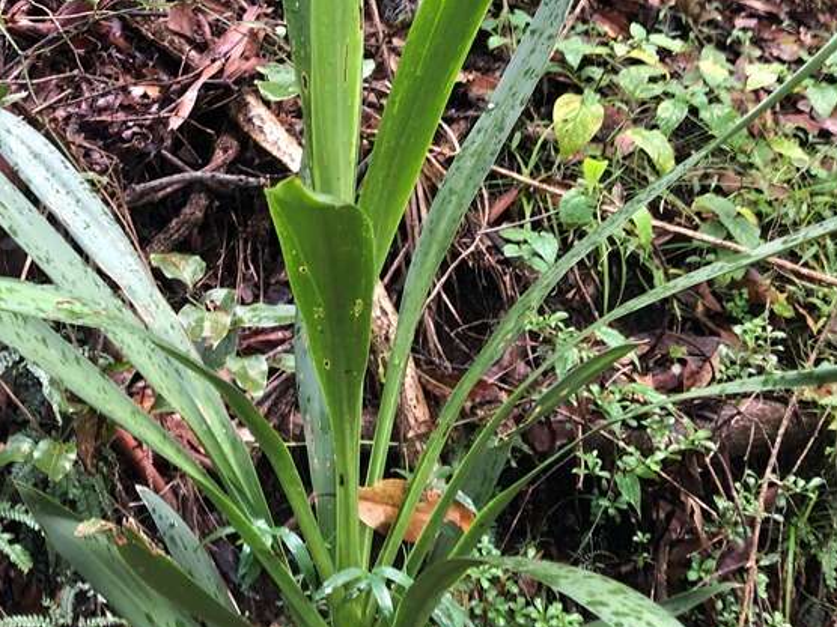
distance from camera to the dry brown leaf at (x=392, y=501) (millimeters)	909
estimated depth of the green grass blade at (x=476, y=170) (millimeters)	837
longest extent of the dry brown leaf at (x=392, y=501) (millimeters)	93
